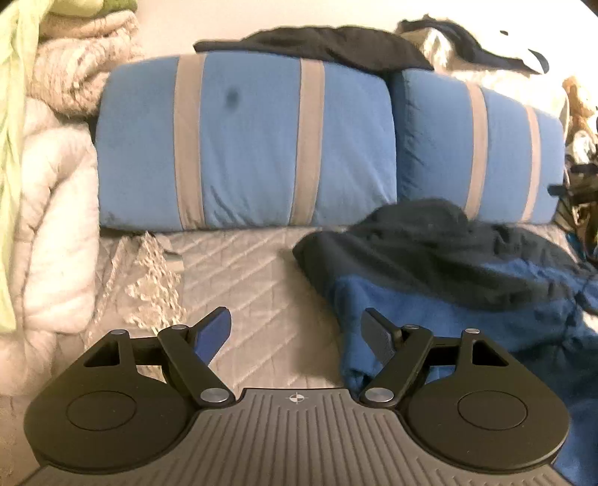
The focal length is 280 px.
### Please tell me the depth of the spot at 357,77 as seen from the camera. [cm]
Roughly 42.5 centimetres from the viewpoint.

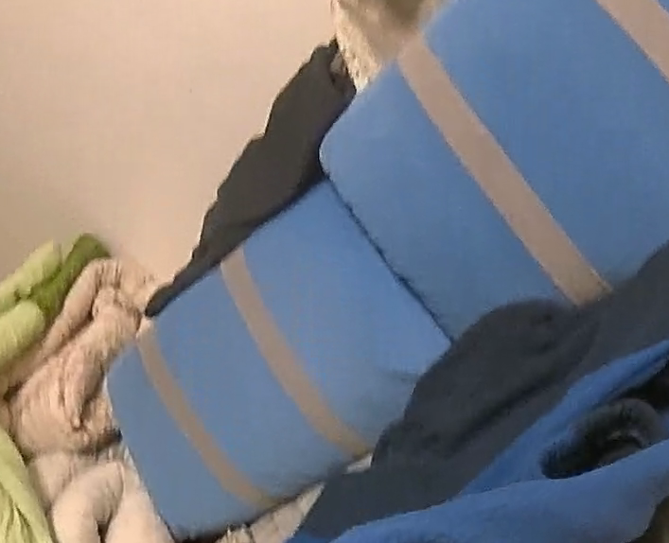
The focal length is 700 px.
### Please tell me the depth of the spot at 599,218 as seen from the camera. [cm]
Roughly 63.4 centimetres from the viewpoint.

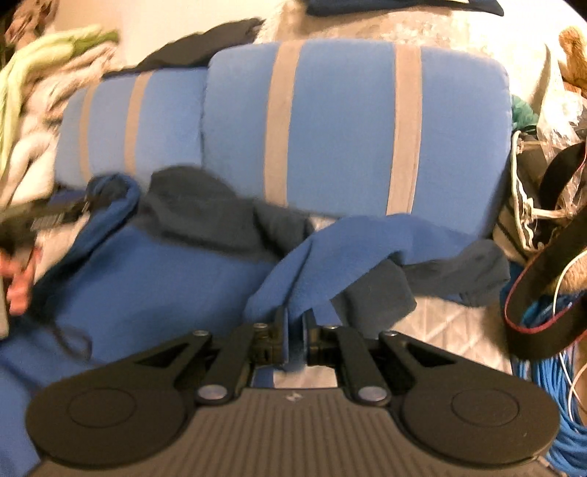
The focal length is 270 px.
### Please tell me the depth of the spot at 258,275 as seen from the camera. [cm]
Roughly 36.1 centimetres from the viewpoint.

